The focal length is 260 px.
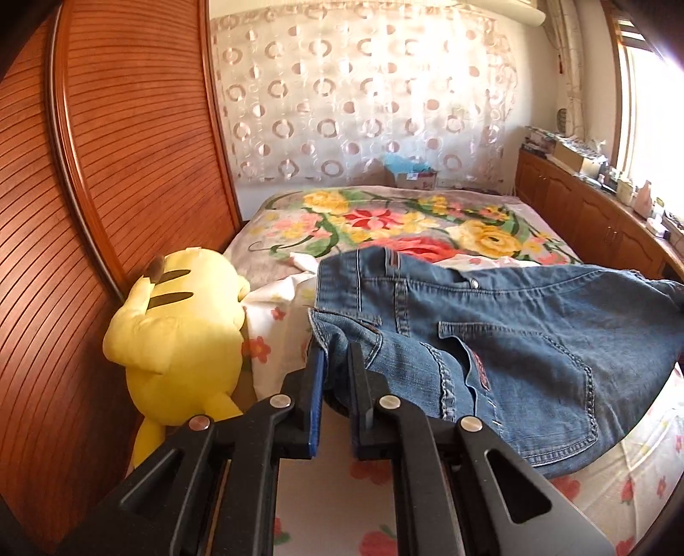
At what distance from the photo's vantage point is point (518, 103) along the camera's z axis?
1340 mm

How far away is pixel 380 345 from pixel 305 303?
17.7 centimetres

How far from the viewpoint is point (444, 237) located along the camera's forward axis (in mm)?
953

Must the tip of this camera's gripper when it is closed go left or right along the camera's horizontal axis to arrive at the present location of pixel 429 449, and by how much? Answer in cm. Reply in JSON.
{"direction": "right", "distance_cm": 2.4}

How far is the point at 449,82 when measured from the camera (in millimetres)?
1351

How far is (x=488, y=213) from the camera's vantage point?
3.624 feet

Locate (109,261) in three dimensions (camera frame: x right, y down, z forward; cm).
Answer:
(-49.9, -5.7, 42.0)

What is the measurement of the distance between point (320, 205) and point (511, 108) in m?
1.822

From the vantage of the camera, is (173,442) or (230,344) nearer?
(173,442)

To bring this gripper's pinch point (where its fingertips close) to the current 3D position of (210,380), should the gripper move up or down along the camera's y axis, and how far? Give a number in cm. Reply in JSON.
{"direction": "down", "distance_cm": 11.4}

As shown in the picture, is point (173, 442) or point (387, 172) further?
point (387, 172)

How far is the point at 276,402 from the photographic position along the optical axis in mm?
76

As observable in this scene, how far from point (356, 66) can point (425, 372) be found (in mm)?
1996

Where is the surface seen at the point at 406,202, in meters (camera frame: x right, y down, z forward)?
(0.336, -0.405, 1.183)

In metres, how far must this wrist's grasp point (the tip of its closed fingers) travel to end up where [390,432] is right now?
0.065

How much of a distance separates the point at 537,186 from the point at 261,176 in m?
2.215

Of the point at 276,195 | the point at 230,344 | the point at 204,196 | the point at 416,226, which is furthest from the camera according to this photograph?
the point at 276,195

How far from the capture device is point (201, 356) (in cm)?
37.6

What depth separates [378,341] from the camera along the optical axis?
0.150m

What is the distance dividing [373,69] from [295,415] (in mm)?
2039

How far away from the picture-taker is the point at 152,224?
0.576 m

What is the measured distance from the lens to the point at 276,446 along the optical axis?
64 mm

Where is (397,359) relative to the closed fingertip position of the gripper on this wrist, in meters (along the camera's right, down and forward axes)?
(0.035, 0.006, 0.013)

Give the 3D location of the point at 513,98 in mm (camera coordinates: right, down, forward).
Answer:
(1412, -1502, 1317)

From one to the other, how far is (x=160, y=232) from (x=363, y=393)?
2.475 feet

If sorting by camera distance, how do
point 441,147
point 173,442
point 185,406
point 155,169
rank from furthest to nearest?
point 441,147, point 155,169, point 185,406, point 173,442

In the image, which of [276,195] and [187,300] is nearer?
[187,300]
